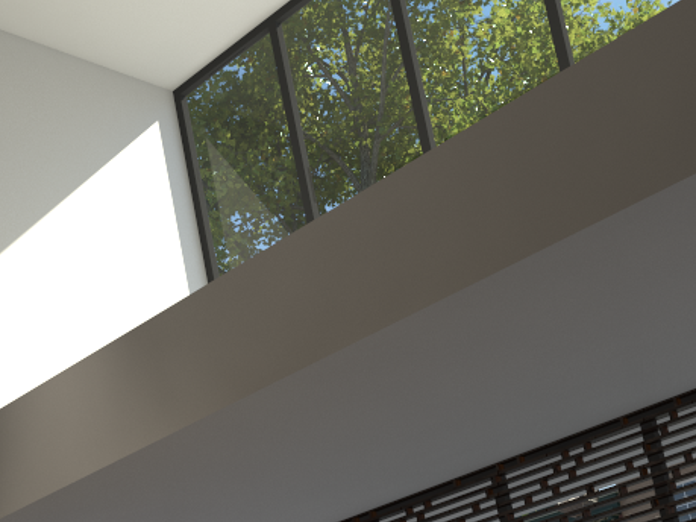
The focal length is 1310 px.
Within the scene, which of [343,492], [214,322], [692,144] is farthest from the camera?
[343,492]

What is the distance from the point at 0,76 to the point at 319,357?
3900mm

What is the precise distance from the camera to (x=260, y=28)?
28.6 feet

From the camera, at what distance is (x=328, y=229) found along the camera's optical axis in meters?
4.95

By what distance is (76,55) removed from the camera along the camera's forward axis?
8.56m

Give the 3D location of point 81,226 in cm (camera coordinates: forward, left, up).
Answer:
(798, 157, 21)

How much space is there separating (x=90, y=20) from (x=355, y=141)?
173 centimetres

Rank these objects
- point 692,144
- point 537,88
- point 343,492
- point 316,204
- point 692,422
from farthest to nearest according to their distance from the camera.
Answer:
point 316,204 → point 343,492 → point 692,422 → point 537,88 → point 692,144

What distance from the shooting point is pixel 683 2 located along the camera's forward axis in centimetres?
423

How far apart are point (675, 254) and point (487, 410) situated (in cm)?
153

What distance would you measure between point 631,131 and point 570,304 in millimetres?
827

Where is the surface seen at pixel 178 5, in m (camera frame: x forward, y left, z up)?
(8.36, 1.02, 1.45)

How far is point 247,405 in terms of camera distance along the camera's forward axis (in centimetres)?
519

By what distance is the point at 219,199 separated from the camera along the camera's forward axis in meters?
8.76

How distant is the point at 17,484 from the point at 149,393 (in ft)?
3.20

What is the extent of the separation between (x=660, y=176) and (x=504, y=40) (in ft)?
11.5

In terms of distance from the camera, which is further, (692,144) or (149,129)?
(149,129)

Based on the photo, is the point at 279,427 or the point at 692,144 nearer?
the point at 692,144

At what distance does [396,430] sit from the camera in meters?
5.96

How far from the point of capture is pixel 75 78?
848cm

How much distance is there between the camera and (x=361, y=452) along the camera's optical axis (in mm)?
6208

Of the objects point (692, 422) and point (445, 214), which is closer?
point (445, 214)

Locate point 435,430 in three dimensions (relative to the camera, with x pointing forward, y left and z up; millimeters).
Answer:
(6100, -409, -758)
